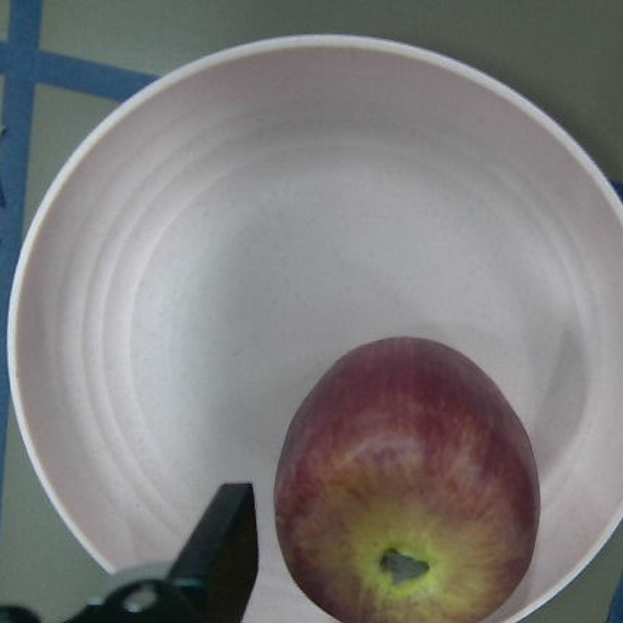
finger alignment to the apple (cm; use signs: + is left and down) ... (1.1, -0.5)
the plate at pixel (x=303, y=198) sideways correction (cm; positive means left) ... 4.5
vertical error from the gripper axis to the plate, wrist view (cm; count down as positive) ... -7.1
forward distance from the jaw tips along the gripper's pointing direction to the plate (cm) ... 6.4
